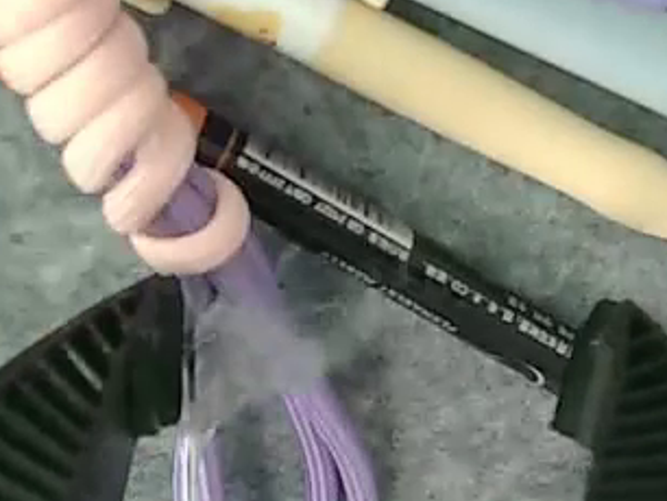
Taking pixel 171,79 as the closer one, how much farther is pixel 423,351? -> 1.1 in.
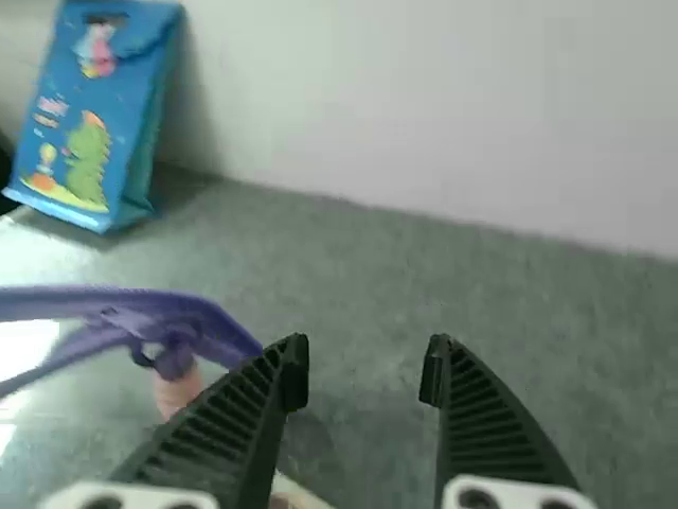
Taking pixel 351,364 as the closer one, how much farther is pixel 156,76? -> 5.6 in.
